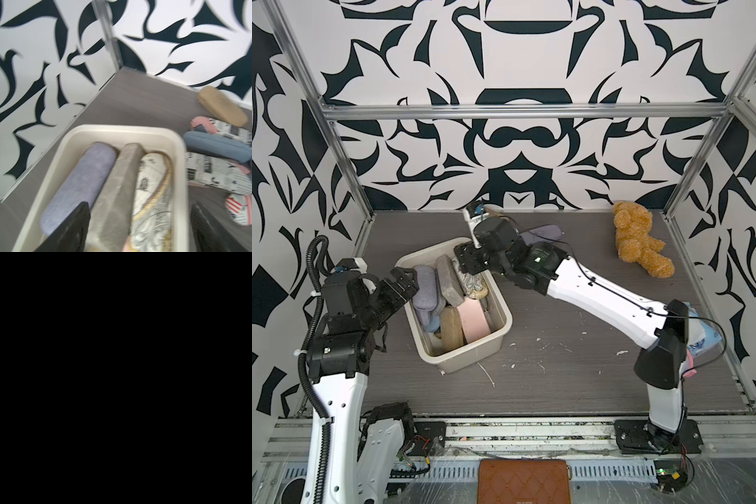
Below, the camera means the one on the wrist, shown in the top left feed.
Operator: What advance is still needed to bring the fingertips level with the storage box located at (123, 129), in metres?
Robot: about 0.177 m
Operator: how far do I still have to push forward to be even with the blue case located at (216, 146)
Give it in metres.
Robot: about 0.226 m
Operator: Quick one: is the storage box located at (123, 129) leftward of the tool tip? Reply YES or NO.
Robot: YES
